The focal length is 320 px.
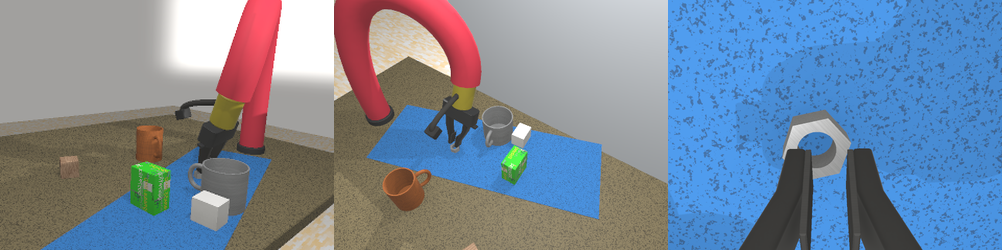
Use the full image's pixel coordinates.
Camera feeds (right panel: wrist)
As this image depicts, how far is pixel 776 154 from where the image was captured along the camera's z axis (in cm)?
14.7

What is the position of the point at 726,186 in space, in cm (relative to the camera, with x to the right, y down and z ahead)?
(-5.1, 2.9, 14.9)

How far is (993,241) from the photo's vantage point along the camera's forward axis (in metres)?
0.178

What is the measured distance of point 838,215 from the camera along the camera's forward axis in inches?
6.34

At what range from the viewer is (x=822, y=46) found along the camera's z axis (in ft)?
0.439

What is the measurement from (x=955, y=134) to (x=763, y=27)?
0.101 m

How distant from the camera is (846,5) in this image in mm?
130

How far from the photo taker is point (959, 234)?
0.174m

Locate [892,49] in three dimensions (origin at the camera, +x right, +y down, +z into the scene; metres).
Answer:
(0.025, -0.033, 0.138)

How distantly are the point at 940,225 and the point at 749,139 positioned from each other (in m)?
0.108

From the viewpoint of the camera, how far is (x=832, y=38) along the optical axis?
0.437 feet

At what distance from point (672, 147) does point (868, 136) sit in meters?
0.089

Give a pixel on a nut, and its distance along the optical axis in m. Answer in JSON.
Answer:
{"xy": [827, 126], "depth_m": 0.131}

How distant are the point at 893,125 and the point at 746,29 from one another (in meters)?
0.077

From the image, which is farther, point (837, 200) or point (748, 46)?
point (837, 200)

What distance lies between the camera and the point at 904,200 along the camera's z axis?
0.534ft
